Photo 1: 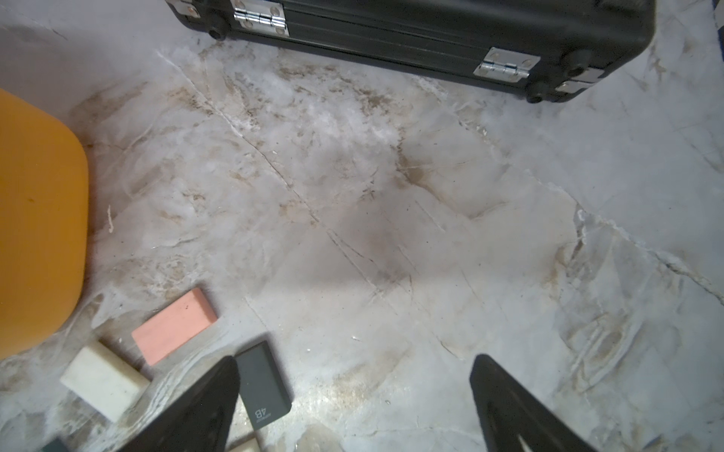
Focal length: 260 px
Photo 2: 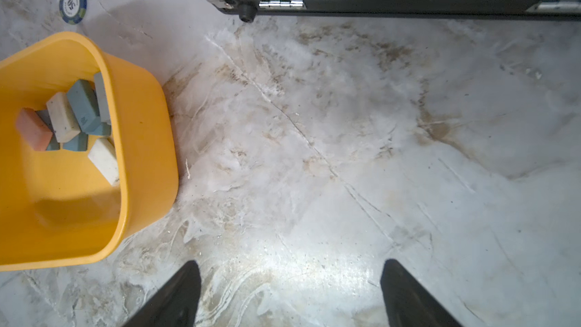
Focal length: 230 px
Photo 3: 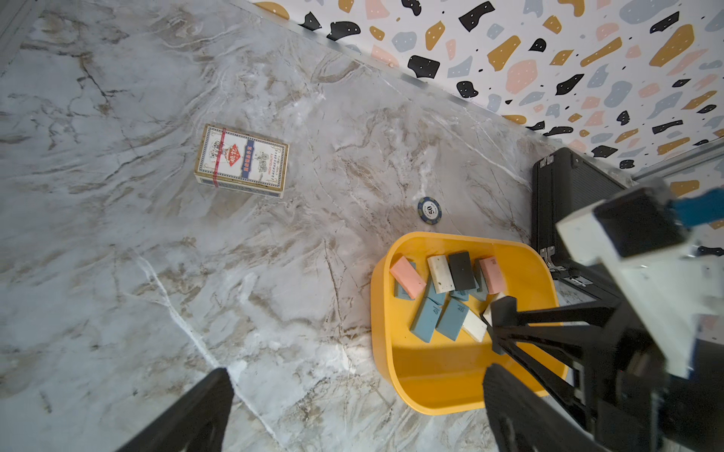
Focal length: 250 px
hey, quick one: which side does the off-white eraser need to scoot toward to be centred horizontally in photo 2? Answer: right
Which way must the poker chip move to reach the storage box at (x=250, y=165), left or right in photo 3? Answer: left
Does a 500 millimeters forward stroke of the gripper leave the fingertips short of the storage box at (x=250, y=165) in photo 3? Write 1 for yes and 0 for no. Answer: 0
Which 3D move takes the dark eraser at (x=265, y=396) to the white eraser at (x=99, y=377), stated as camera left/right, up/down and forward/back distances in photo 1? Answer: 101 millimeters to the left, 13 millimeters up, 4 millimeters back
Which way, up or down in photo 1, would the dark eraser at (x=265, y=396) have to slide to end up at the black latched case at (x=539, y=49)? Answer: up
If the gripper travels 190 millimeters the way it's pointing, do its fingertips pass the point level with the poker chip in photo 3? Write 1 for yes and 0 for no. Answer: 0
